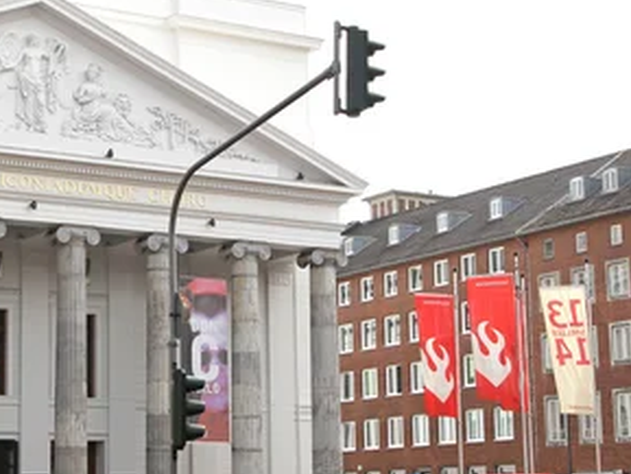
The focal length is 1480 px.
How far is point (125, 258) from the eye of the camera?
50.2 m

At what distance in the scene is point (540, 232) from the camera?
7468 centimetres

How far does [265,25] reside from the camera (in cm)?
5765

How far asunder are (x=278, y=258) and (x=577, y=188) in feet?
91.8

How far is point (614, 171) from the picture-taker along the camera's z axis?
73593mm

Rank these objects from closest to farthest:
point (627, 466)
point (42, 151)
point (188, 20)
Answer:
point (42, 151) → point (188, 20) → point (627, 466)

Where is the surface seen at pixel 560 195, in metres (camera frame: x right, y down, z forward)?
(12.78, -2.17, 78.36)

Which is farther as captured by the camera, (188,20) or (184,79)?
(188,20)

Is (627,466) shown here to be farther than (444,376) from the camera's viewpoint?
Yes

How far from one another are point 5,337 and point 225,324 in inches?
304

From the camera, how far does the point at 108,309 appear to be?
4971cm

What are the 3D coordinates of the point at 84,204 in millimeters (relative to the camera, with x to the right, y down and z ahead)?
(-7115, -1010, 45283)

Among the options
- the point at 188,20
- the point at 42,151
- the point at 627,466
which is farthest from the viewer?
the point at 627,466

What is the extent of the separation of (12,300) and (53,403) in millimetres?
3636

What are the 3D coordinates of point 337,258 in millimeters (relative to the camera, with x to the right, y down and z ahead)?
(732, 739, 50191)

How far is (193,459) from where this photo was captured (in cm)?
5060

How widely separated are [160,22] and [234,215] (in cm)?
1080

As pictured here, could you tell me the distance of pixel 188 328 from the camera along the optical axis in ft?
147

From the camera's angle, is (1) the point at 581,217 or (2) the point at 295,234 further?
(1) the point at 581,217

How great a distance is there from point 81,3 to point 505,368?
2091cm

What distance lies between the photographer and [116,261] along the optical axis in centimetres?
5012

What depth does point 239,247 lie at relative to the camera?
47999mm

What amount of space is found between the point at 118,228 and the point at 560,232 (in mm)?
33323
